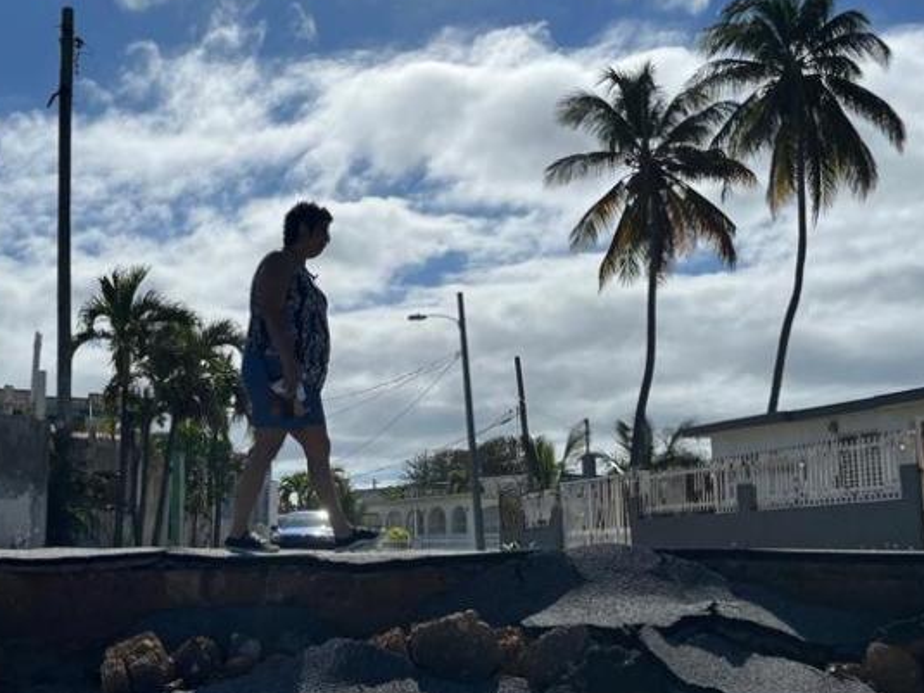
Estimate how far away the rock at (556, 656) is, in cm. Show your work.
Opposite edges: (521, 672), (591, 635)
True span: about 28.8 cm
Span in the image = sqrt((591 - 521)^2 + (672 - 635)^2) = 79 px
Focal length: about 1360 px
Depth = focal length * true span / span in the image = 1360 * 28.8 / 79 = 495.8 cm
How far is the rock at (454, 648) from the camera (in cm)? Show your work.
Opposite edges: (406, 645), (501, 645)
True span: about 34.5 cm
Span in the image = 501 - 406 = 95 px
Depth = focal length * true span / span in the image = 1360 * 34.5 / 95 = 493.9 cm
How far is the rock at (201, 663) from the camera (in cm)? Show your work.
Opposite edges: (198, 635), (198, 684)
True span: about 18.4 cm
Span in the image = 684 - 635 = 49 px
Depth = focal length * true span / span in the image = 1360 * 18.4 / 49 = 510.7 cm
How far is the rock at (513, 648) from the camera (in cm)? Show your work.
Opposite edges: (515, 627), (509, 675)
True span: about 17.5 cm
Span in the image = sqrt((515 - 509)^2 + (675 - 627)^2) = 48 px
Depth = focal length * true span / span in the image = 1360 * 17.5 / 48 = 495.8 cm
